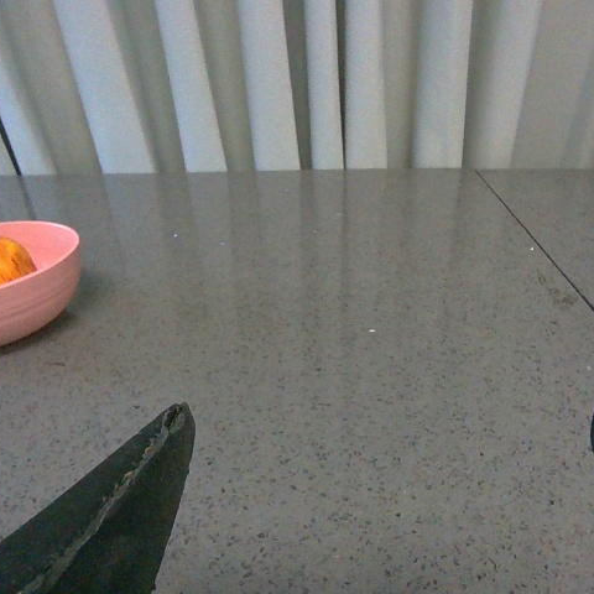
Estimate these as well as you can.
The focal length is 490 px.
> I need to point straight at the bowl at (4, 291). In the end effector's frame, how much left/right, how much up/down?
left: 20.8 centimeters and down: 7.0 centimeters
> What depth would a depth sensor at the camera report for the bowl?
29.2 centimeters
